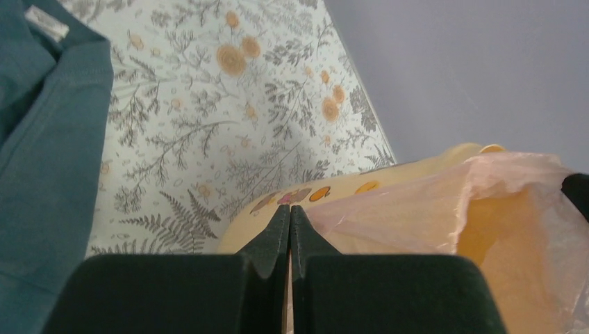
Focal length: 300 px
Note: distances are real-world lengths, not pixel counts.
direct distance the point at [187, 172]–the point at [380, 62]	44.3 centimeters
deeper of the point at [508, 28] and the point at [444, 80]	the point at [444, 80]
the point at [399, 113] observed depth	61.8 centimeters
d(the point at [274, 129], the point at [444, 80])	34.5 centimeters
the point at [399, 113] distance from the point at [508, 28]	22.4 centimeters
